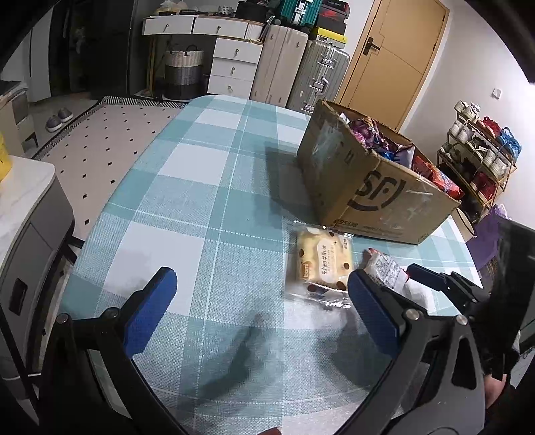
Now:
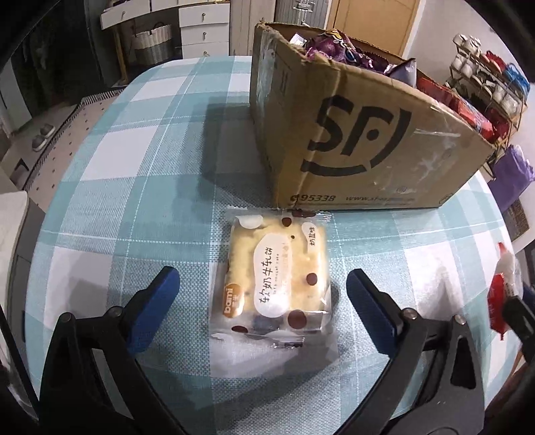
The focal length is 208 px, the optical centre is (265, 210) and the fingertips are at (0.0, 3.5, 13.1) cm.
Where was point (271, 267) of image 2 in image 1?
[326, 256]
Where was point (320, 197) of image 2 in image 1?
[350, 223]
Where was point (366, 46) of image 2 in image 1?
[385, 128]
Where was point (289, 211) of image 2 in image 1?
[330, 229]
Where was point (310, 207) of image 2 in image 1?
[342, 229]
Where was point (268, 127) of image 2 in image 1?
[326, 179]
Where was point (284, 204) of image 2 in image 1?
[329, 224]
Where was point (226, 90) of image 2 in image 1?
[276, 138]
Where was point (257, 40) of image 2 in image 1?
[320, 114]
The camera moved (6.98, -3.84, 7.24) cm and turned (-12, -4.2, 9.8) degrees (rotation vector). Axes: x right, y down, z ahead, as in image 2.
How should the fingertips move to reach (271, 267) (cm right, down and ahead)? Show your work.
Same point in image 1: (326, 256)
Lens distortion: small
Without the rotation = (326, 256) rotated by (12, 4.2, -9.8) degrees = (345, 200)
Parallax in x = 345 - 271 = 74 px
Pixels from centre = 345 - 265 = 80 px
Depth = (focal length · move right - pixels from centre · move ahead) / parallax = (208 · 6.98 - 80 · 7.24) / 74 = (1451.84 - 579.2) / 74 = 872.64 / 74 = 11.8 cm
Right of the camera = (x - centre x) · depth / focal length = (271 - 265) · 11.8 / 208 = 0.3 cm
Down from the camera = (y - centre y) · depth / focal length = (267 - 210) · 11.8 / 208 = 3.2 cm
From the fingertips = (right, down, depth) - fingertips = (0.3, 3.2, 11.8) - (0.0, 3.5, 13.1) = (0.3, -0.3, -1.3) cm
Would the fingertips close on that exact spot? yes
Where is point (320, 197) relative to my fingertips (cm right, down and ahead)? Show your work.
Same point in image 1: (350, 223)
Lens distortion: too large to triangulate
Depth by eye ≈ 13.7 cm
Right of the camera = (x - centre x) · depth / focal length = (320 - 265) · 13.7 / 208 = 3.6 cm
Down from the camera = (y - centre y) · depth / focal length = (197 - 210) · 13.7 / 208 = -0.9 cm
From the fingertips = (right, down, depth) - fingertips = (3.6, -0.9, 13.7) - (0.0, 3.5, 13.1) = (3.6, -4.4, 0.6) cm
Would the fingertips close on that exact spot? no
